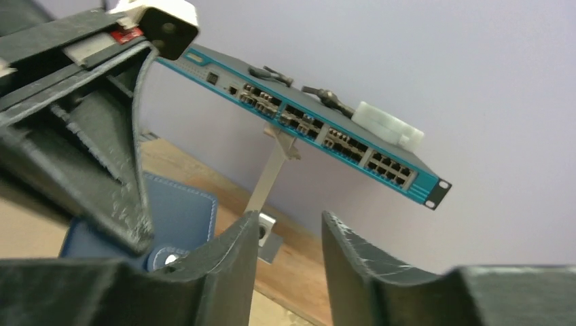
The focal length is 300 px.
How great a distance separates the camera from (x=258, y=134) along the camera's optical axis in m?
0.765

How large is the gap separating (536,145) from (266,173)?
1.787ft

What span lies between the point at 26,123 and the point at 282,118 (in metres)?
0.307

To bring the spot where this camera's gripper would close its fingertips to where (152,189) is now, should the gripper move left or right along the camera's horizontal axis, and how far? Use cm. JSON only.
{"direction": "left", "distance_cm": 8.0}

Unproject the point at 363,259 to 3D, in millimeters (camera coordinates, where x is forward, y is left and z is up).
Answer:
(83, -20, -26)

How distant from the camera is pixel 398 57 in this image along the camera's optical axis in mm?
620

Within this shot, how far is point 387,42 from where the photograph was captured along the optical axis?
61.9 centimetres

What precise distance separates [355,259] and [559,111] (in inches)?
27.67

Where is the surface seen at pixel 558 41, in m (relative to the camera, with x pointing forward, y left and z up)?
(0.538, -0.487, 0.232)

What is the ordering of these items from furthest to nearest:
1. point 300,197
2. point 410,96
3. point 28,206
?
point 300,197
point 410,96
point 28,206

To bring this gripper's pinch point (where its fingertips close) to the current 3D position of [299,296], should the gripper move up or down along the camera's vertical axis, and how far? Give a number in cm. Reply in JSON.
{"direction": "down", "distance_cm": 20.9}

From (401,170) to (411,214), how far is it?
35.2 centimetres

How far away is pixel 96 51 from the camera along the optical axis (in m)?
0.152

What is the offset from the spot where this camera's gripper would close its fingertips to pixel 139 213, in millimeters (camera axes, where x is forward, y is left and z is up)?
(6, 79, 2)

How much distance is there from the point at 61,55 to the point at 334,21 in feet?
1.971

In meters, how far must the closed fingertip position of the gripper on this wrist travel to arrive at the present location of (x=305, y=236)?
0.588

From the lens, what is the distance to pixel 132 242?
0.146m

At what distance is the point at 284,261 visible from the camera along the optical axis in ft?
1.973

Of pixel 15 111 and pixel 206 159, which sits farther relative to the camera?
pixel 206 159

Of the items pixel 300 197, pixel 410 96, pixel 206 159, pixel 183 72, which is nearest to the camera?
pixel 183 72

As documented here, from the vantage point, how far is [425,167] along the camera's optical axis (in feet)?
1.374

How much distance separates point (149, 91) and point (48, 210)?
0.785m

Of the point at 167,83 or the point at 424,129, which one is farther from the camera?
the point at 167,83

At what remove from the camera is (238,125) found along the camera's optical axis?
776 millimetres

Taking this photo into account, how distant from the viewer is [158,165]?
719mm

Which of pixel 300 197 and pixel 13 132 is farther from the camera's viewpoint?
pixel 300 197

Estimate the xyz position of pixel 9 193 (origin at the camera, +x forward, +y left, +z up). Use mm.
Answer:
(140, 136, -13)
